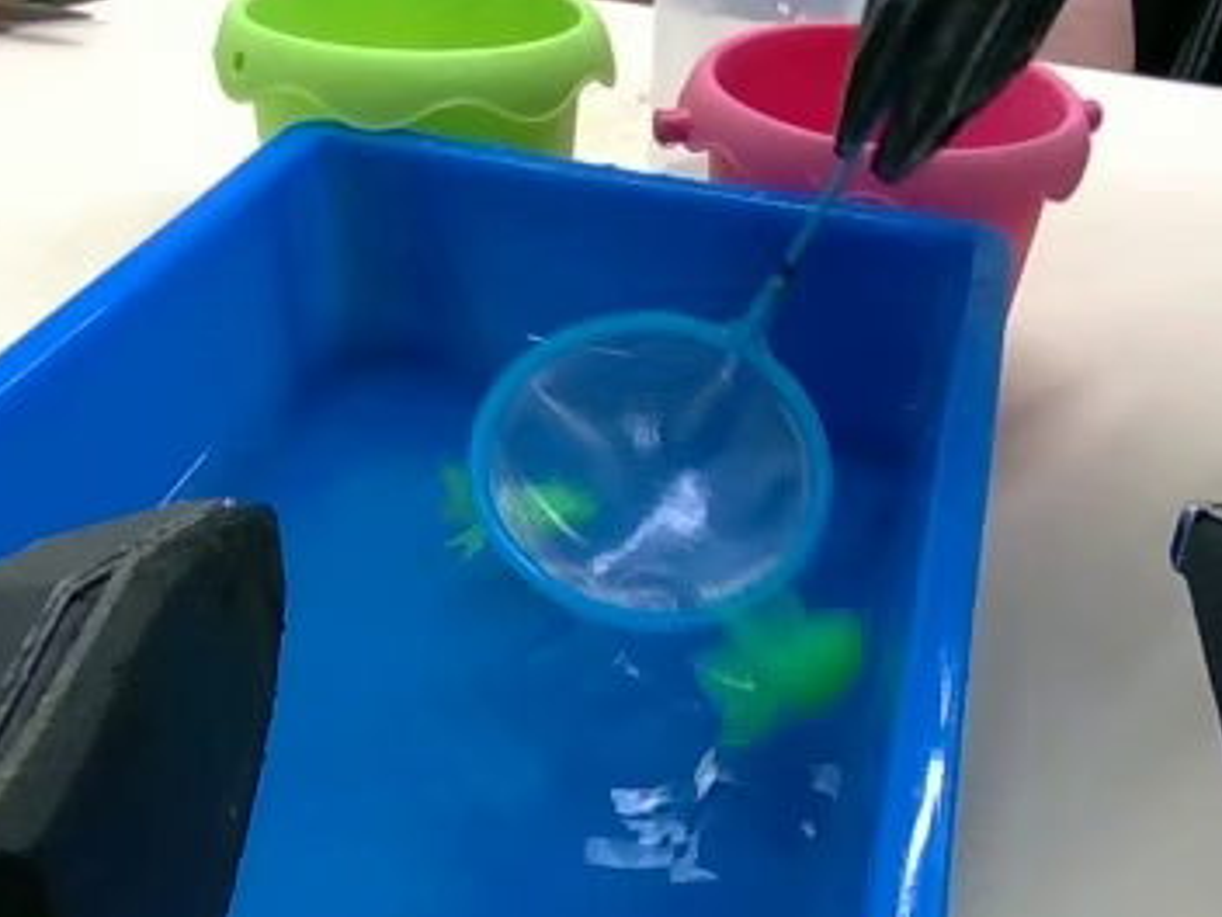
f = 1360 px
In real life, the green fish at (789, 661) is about 0.04 m long.
